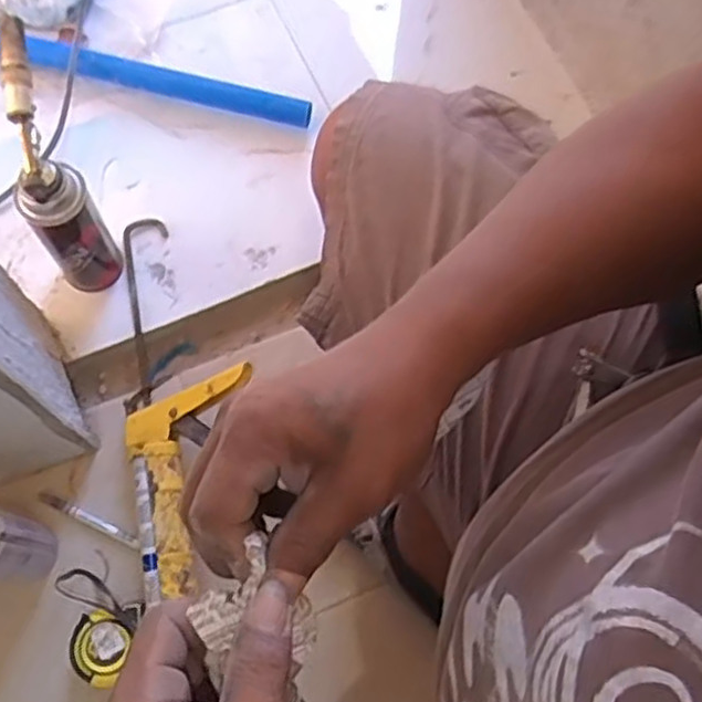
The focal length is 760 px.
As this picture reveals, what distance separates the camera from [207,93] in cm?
90.6

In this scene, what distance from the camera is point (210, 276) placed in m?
0.859

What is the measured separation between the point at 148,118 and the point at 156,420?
37.9 centimetres

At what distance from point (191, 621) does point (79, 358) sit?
1.899 feet

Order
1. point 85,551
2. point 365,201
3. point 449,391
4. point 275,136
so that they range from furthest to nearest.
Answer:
point 275,136 > point 85,551 > point 365,201 > point 449,391

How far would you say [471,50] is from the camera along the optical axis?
3.225ft

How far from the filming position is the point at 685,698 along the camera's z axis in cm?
25.9

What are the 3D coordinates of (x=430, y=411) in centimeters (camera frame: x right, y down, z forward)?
(3.4, 2.6, 32.2)

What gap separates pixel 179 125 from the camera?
0.913 m

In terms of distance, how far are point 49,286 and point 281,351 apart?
0.269m

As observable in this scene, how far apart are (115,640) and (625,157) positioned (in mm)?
625

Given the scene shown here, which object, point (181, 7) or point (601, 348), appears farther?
point (181, 7)

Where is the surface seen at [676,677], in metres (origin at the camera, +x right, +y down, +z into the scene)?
(0.112, 0.112, 0.262)

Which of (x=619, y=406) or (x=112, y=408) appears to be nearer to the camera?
(x=619, y=406)

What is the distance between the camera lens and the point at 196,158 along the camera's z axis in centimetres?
90.6

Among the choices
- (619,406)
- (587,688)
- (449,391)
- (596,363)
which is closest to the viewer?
(587,688)

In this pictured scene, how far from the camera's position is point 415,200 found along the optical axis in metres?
0.504

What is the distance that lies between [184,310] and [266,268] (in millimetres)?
105

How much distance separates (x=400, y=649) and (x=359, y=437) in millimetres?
546

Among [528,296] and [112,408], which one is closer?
[528,296]

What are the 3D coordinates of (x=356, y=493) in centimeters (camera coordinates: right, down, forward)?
(0.2, 5.8, 30.8)

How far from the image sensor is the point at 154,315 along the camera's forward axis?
85.2 cm

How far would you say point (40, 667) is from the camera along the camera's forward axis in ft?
2.565
